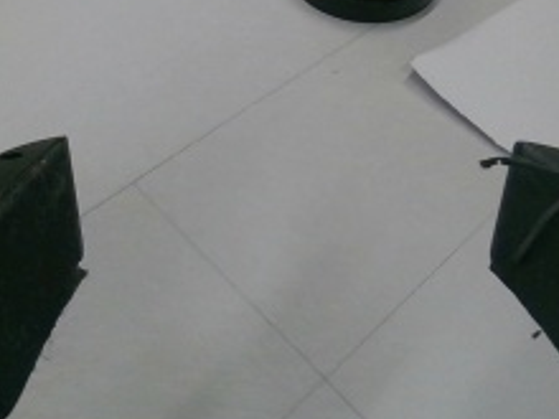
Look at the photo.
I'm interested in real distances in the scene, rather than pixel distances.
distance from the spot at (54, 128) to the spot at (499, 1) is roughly 204 millimetres
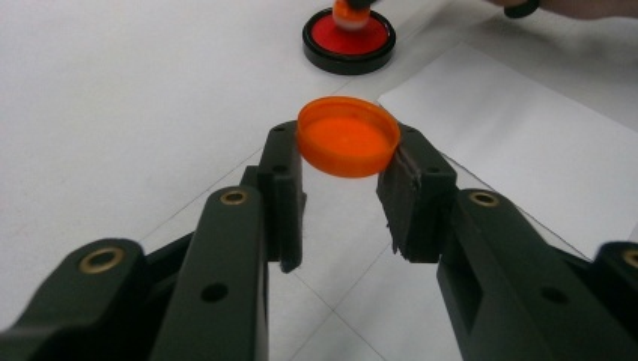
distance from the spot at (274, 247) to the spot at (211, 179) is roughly 108 millimetres
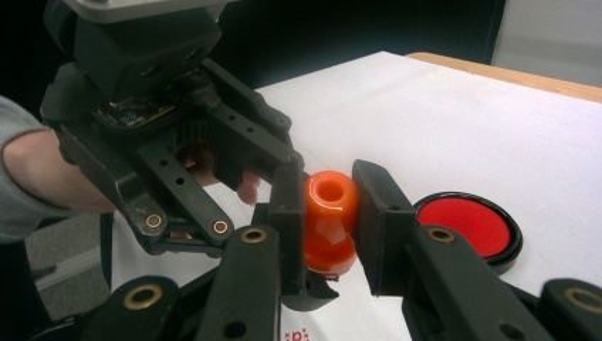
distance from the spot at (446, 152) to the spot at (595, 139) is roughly 132 millimetres
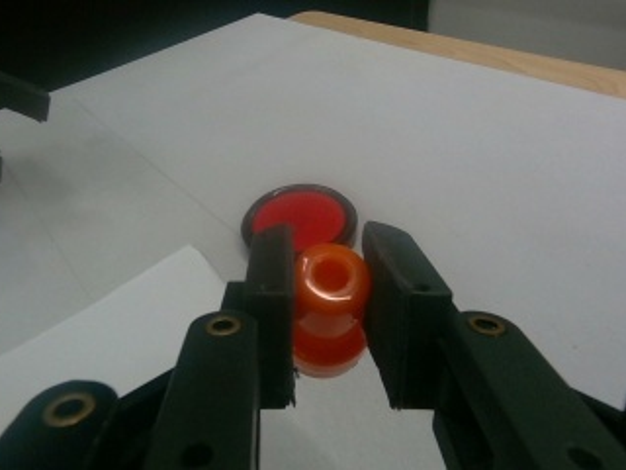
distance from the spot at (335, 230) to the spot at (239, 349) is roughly 183 millimetres
